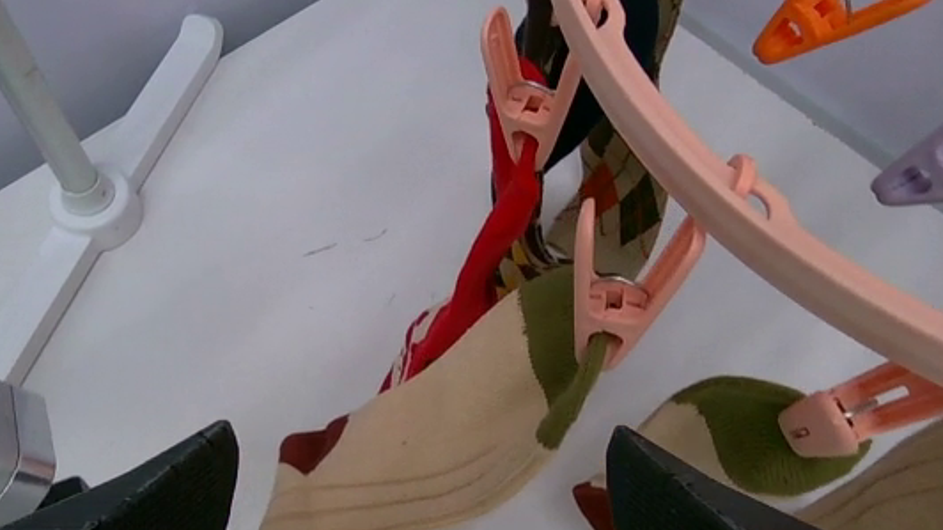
<question>If I tell a helper to swap the pink clip seen at (619, 307) with the orange clip seen at (816, 15), in which direction would they carry the orange clip seen at (816, 15) across the image, right or left?</question>
<answer>left</answer>
<question>Suppose a coordinate system puts the orange clip seen at (816, 15) at a higher x than the pink clip seen at (619, 307). Toward which image side, left or right, does x increase?</question>
<answer>right</answer>
